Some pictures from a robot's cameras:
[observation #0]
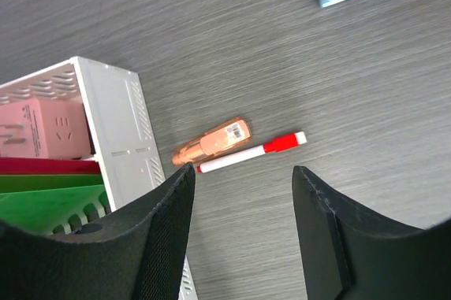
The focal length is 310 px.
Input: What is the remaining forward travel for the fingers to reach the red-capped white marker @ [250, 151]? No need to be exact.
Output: 9cm.
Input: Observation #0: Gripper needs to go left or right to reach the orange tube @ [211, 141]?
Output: Left.
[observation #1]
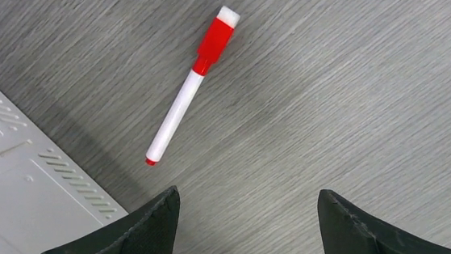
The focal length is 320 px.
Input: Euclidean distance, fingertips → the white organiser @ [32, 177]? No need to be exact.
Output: 14cm.
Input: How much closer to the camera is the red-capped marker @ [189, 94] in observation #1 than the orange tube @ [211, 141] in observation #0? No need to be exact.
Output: 11cm.
